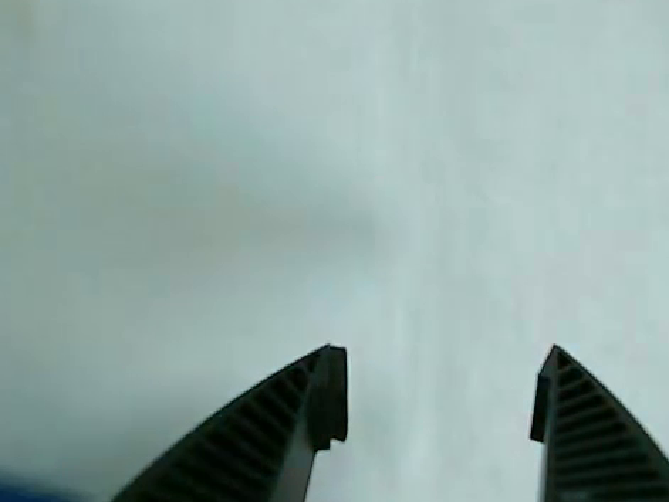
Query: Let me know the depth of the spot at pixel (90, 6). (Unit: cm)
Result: The spot at pixel (90, 6) sits about 18.3 cm away.
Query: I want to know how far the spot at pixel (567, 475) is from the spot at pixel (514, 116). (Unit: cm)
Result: Around 10.5 cm.
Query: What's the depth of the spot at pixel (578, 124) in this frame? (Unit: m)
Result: About 0.165 m.
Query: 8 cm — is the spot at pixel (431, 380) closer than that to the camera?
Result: No
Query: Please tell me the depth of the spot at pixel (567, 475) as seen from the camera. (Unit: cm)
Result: It's roughly 8.9 cm from the lens.
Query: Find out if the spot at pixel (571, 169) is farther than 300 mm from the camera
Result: No
